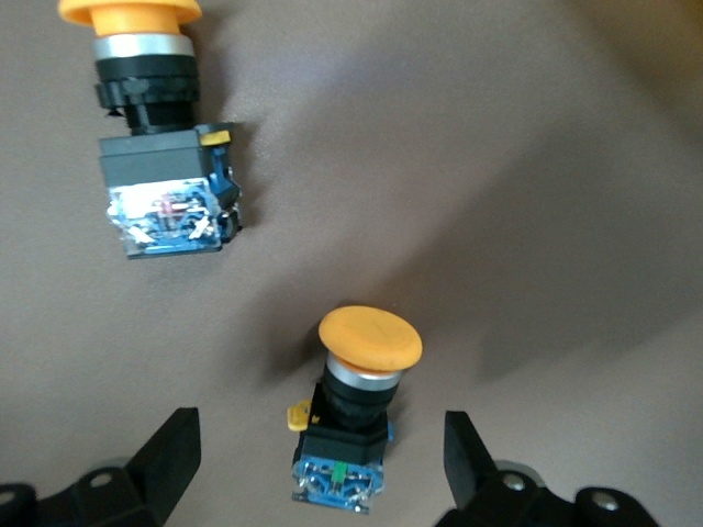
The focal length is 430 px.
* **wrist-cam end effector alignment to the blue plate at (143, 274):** blue plate not visible
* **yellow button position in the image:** (349, 412)
